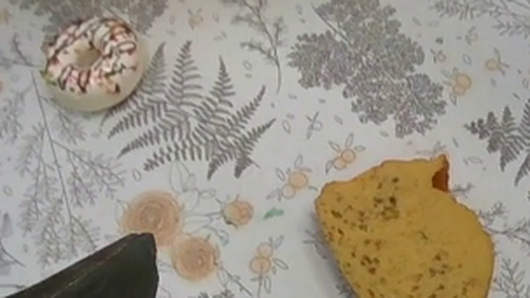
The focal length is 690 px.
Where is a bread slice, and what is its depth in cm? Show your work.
Position in the image: (413, 251)
Edges: (352, 288), (478, 219)
Size in pixels = sqrt((478 - 352)**2 + (288 - 219)**2) = 144 px
True size ~ 8.3 cm
Distance = focal length * true size / size in pixels = 690 * 8.3 / 144 = 39.8 cm
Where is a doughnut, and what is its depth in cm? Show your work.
Position in the image: (98, 56)
Edges: (49, 87), (141, 40)
Size in pixels = sqrt((141 - 49)**2 + (87 - 40)**2) = 103 px
True size ~ 6.9 cm
Distance = focal length * true size / size in pixels = 690 * 6.9 / 103 = 46.2 cm
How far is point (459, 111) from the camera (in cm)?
46.2
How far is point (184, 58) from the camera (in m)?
0.50
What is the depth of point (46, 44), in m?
0.51
